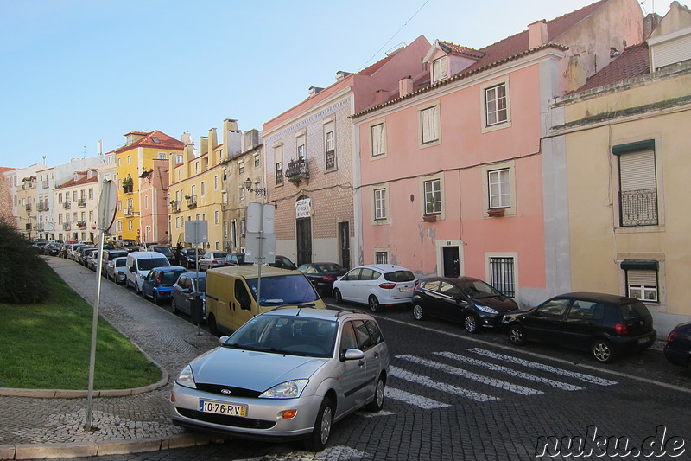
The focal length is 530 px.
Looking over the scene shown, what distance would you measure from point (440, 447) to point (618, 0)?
65.0 ft

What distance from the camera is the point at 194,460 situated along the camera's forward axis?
18.1 feet

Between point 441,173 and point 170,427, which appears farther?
point 441,173

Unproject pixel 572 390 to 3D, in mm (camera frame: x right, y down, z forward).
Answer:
(3915, 2759, 9102)

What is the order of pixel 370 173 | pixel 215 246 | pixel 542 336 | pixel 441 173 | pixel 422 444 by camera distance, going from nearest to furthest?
1. pixel 422 444
2. pixel 542 336
3. pixel 441 173
4. pixel 370 173
5. pixel 215 246

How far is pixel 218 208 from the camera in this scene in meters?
44.9

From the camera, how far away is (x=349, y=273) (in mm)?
19672

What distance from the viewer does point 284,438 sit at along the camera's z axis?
538 cm

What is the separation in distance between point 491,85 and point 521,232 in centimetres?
533

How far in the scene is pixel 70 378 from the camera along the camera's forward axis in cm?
780

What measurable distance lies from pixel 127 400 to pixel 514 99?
15094 mm

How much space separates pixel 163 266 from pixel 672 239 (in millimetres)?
19006

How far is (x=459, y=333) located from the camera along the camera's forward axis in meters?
14.5

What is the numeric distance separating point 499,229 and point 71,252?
39.5 metres

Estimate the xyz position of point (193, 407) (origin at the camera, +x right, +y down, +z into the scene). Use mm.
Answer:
(-1615, 1887, 5617)

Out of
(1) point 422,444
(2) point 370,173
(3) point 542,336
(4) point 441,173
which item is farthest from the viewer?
(2) point 370,173

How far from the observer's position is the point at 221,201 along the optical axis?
44094 millimetres

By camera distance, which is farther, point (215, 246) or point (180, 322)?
point (215, 246)

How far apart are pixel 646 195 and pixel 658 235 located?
112 centimetres

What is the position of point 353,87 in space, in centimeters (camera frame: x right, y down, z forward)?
(41, -704, 2605)

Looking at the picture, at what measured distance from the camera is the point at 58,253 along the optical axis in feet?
170

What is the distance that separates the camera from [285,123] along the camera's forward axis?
32.9 meters

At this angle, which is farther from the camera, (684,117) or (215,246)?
(215,246)
